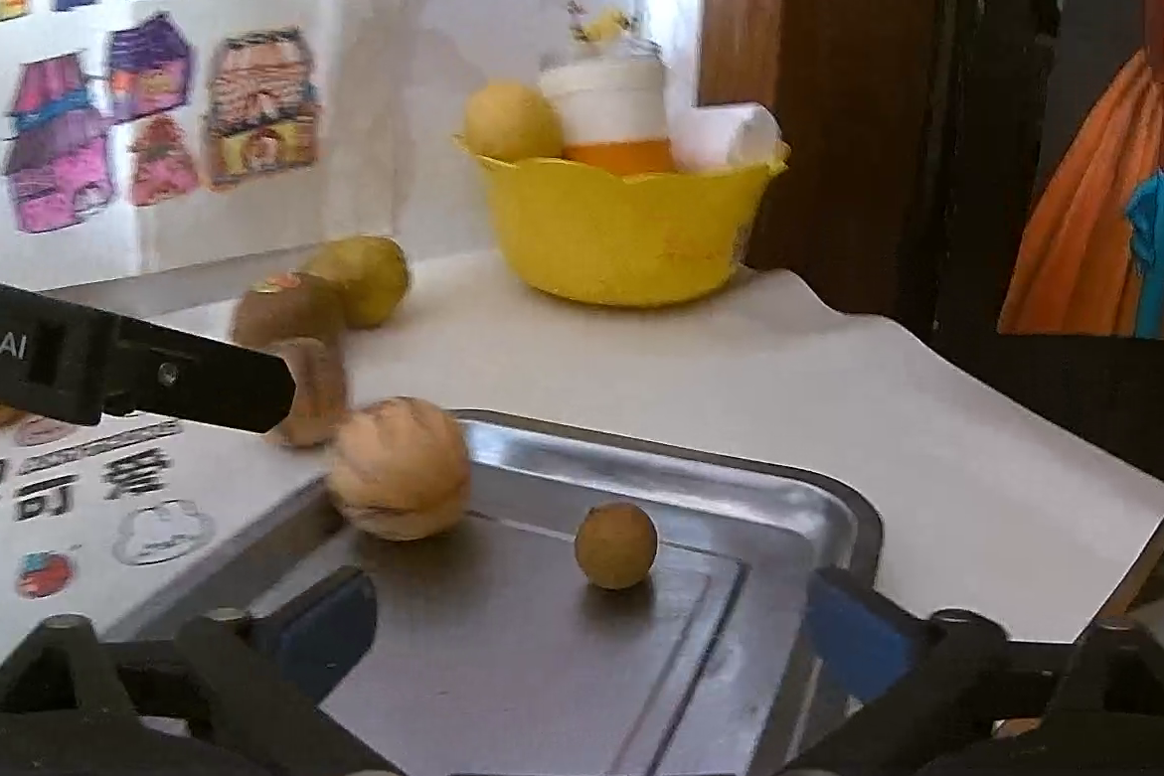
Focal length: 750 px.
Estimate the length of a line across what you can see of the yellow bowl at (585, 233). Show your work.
Actual span ≈ 15.8 cm
Edge pixels: (495, 232), (748, 229)
Span in pixels = √((748 − 495)² + (232 − 229)²) = 253 px
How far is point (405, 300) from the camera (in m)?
0.470
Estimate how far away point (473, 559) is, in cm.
25.1
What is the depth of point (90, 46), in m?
0.341
